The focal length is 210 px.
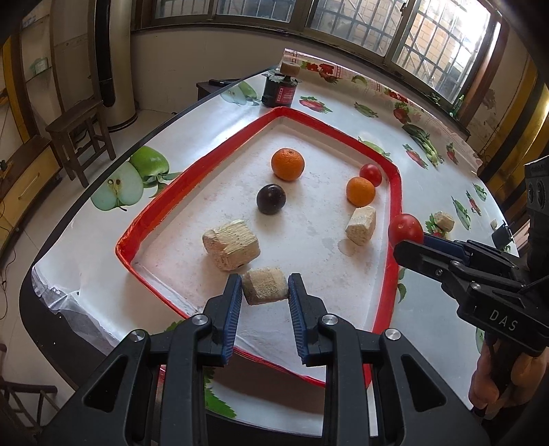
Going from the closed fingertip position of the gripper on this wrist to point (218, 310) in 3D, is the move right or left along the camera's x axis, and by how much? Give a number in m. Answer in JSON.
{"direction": "left", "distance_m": 0.020}

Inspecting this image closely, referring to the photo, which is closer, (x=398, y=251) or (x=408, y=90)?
(x=398, y=251)

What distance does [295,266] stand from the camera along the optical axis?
17.5cm

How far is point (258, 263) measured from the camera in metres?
0.169

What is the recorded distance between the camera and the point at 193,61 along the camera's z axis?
1.181 m

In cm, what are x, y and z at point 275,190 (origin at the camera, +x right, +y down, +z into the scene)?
(1.1, -3.1, 18.6)

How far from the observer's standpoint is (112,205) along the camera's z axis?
160mm

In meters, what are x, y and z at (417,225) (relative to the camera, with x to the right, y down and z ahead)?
(0.112, 0.001, 0.124)

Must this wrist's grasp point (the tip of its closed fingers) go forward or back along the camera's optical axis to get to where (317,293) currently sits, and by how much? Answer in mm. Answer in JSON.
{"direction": "forward", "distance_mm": 33}

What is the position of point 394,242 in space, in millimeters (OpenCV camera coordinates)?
(97, 13, 135)

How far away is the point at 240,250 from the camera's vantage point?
141mm

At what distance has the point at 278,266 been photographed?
0.172m

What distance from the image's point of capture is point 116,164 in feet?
0.590

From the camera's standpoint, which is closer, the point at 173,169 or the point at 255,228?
the point at 255,228

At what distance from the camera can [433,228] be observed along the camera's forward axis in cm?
25.3

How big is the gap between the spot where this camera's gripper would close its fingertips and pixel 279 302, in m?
0.036

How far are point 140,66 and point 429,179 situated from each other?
2.131 m

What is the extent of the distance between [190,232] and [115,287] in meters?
0.081

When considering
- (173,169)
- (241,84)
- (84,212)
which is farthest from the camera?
(241,84)

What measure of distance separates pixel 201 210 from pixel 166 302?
98 millimetres

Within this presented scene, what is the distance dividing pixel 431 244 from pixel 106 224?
277 mm

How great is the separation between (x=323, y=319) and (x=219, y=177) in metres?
0.179

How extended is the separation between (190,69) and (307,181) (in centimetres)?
164.6

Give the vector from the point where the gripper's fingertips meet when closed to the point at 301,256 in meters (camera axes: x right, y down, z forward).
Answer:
(0.033, -0.008, 0.051)

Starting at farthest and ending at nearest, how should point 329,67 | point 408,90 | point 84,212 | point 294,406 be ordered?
point 408,90 → point 329,67 → point 84,212 → point 294,406

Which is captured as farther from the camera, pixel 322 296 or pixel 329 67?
pixel 329 67

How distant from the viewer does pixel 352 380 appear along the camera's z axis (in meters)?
0.046
